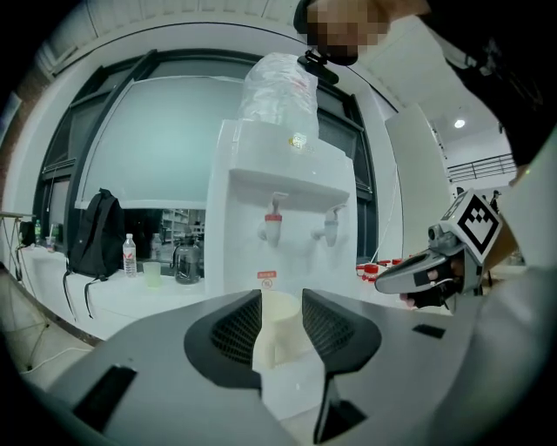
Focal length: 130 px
[request] Figure out the depth difference between the spot at 377,177 and the closer spot at 251,145
[reply] It's 97.2 cm farther away.
[request] Figure out the depth difference between the spot at 368,167 and the closer spot at 345,192
[reply] It's 95.6 cm farther away.
[request] Figure out the depth difference between the spot at 380,209 and the closer spot at 223,125
[reply] It's 94.8 cm farther away.
[request] Next, the distance between the spot at 368,167 and the spot at 251,145.
[reply] Around 150.5 cm, point to point.
[request] What's the depth to the spot at 238,269?
[reply] I'd estimate 19.7 cm.
[request] Calculate the distance from the spot at 380,209 to the spot at 377,177.
[reply] It's about 34.6 cm.
[request] Let me check the distance from the spot at 238,269 to the spot at 345,192.
[reply] My estimate is 24.8 cm.
